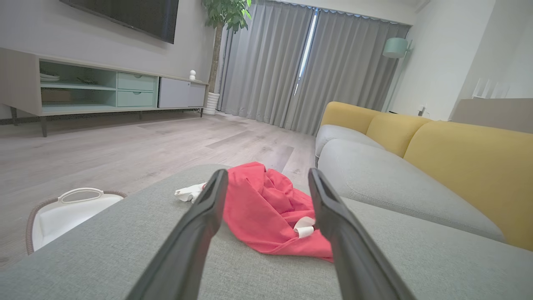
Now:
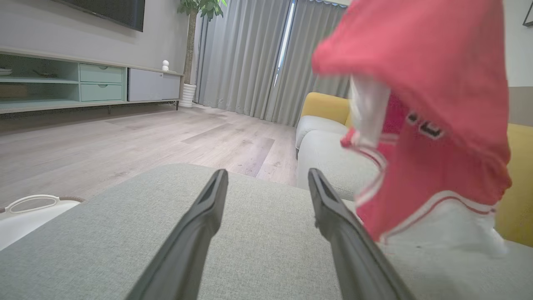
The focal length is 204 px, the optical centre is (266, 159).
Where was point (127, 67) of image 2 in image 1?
[159, 76]
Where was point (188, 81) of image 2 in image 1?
[212, 89]
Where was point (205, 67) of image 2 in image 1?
[228, 77]
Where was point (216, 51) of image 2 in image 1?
[239, 61]
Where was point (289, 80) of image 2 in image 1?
[309, 90]
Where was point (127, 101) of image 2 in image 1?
[157, 107]
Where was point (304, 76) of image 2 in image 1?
[325, 86]
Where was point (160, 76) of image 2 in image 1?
[187, 84]
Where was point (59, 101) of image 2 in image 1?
[98, 106]
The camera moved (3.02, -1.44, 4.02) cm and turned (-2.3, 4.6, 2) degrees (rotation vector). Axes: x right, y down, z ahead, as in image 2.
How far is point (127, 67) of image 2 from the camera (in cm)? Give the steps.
Match in image 1: (159, 76)
Lens distortion: small
With the camera's turn undone = (159, 76) rotated by (2.3, -4.6, -2) degrees = (132, 66)
Disparity in x = 132 - 127 = 5 px, too small to triangulate
Depth ≈ 180.9 cm
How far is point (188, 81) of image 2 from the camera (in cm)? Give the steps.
Match in image 1: (212, 89)
Lens distortion: small
With the camera's turn undone = (212, 89) rotated by (2.3, -4.6, -2) degrees = (190, 80)
Disparity in x = 190 - 188 = 2 px, too small to triangulate
Depth ≈ 306.0 cm
